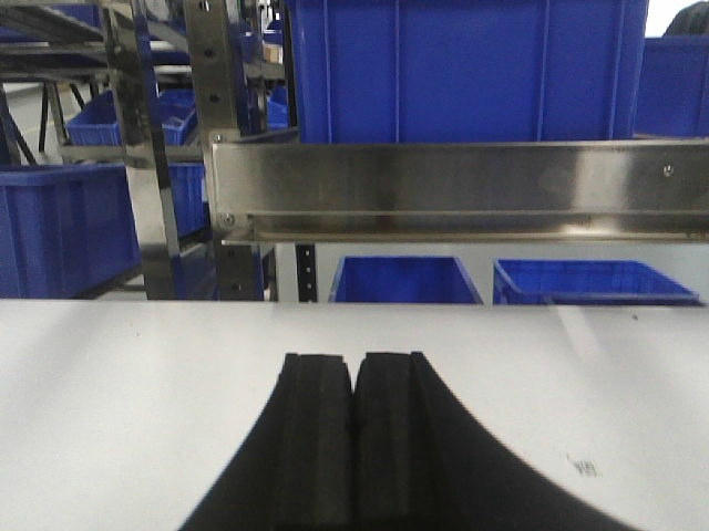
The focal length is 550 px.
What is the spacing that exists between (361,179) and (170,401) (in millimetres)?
264

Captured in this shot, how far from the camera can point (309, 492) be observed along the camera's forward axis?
0.239 ft

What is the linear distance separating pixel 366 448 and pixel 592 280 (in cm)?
160.8

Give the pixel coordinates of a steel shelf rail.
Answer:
[465, 188]

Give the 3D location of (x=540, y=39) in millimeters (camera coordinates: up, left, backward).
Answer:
(193, -171, -508)

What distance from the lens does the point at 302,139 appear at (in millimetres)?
557

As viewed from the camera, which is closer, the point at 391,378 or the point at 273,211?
the point at 391,378

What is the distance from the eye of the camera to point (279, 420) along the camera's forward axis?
88 mm

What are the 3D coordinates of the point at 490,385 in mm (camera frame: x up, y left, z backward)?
(-116, -114, -461)

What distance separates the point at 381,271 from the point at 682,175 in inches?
37.38

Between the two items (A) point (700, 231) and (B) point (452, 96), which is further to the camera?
(A) point (700, 231)

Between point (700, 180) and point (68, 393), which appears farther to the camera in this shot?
point (700, 180)

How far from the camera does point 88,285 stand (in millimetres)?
792

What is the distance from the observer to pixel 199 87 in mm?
631

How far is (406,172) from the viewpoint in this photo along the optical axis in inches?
21.00

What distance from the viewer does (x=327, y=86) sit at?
1.727 ft

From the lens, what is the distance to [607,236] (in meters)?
0.578
